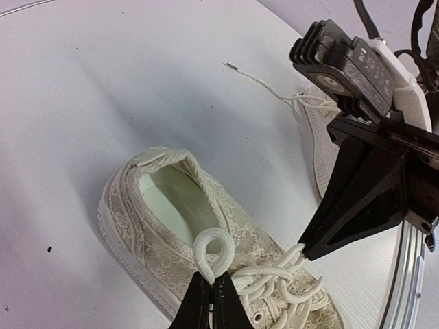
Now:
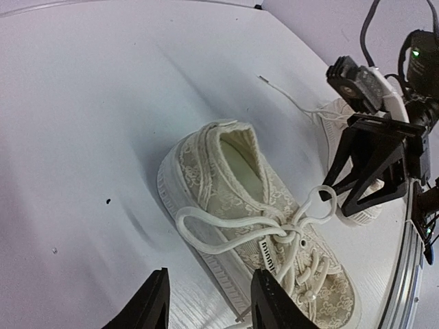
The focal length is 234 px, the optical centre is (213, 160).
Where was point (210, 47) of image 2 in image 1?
[167, 37]
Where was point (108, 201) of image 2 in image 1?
[49, 249]
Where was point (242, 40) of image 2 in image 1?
[206, 24]
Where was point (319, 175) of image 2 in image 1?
[302, 176]
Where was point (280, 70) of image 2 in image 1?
[253, 52]
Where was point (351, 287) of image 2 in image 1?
[340, 318]
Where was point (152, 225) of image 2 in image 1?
[100, 271]
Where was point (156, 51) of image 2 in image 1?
[100, 52]
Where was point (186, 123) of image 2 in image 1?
[134, 137]
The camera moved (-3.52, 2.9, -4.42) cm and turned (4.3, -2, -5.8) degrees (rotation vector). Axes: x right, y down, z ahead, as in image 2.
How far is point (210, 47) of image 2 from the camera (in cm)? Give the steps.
Match in image 1: (167, 37)
Lens distortion: too large to triangulate
Estimated depth ≈ 36.8 cm
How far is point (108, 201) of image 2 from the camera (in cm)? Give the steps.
Match in image 1: (49, 249)
Lens distortion: too large to triangulate
Estimated depth ≈ 17.6 cm
